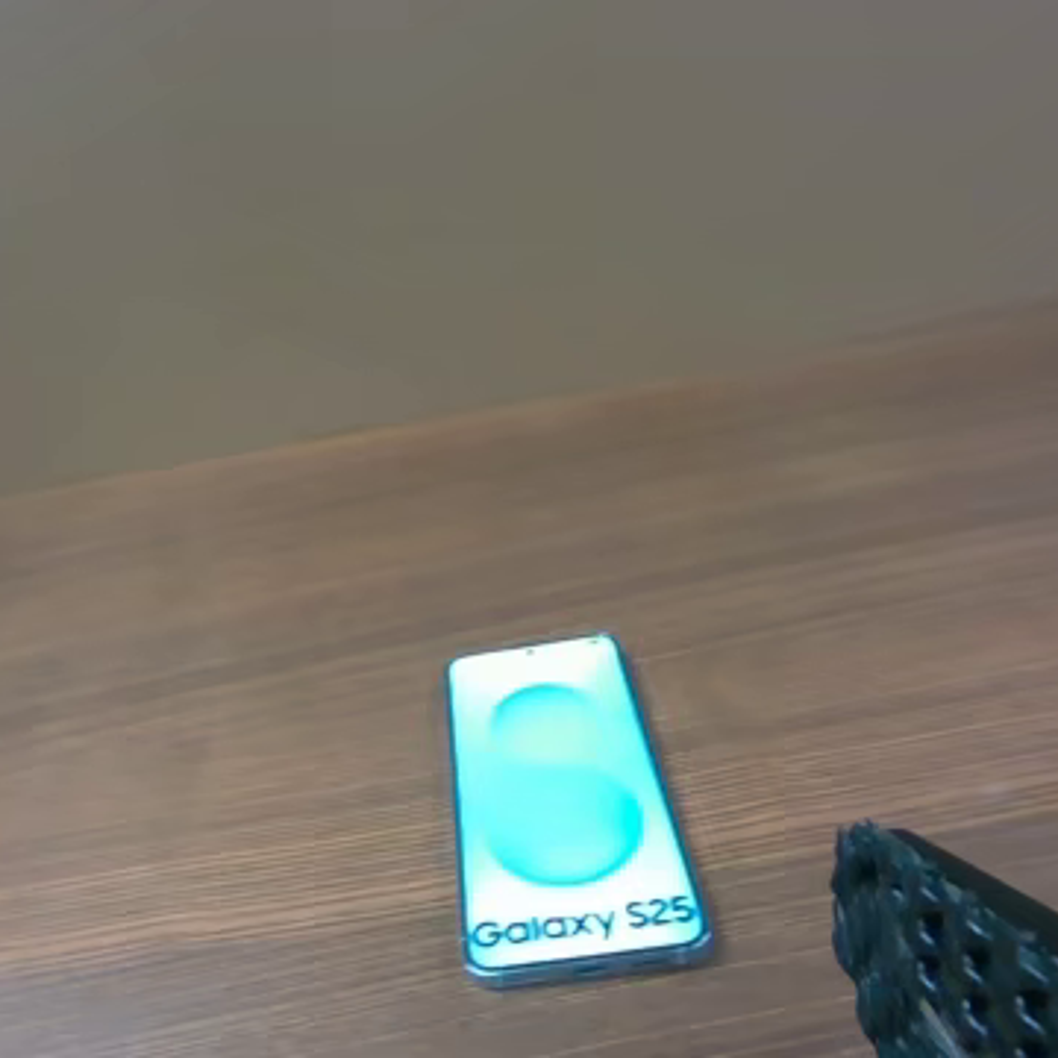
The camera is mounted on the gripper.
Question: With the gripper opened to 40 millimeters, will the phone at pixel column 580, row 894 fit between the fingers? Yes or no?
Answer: no

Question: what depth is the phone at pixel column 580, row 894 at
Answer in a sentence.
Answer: Seen from the camera, the phone at pixel column 580, row 894 lies at a depth of 0.284 meters.

